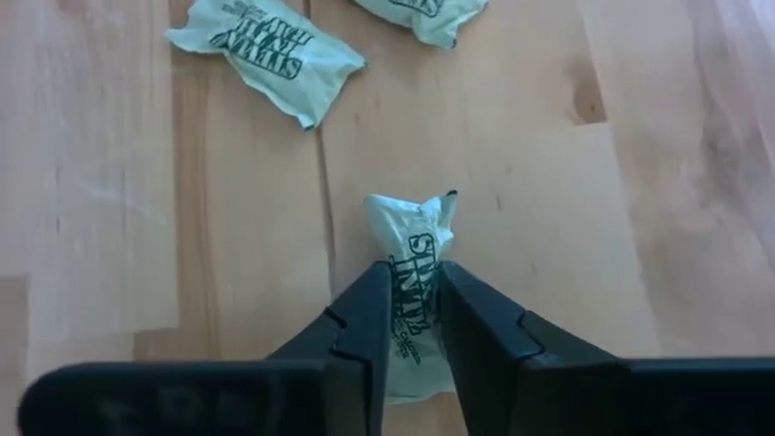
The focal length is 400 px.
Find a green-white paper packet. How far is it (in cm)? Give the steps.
Location: (409, 224)
Edge pixels: (410, 202), (419, 400)
Apparent size = √((419 − 410)² + (400 − 202)²) = 198 px
Actual size ≈ 5.1 cm
Distance from the camera = focal length × actual size / apparent size = 400 × 5.1 / 198 = 10.3 cm
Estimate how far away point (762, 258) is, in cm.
10.8
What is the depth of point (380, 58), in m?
0.12
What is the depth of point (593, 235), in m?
0.11
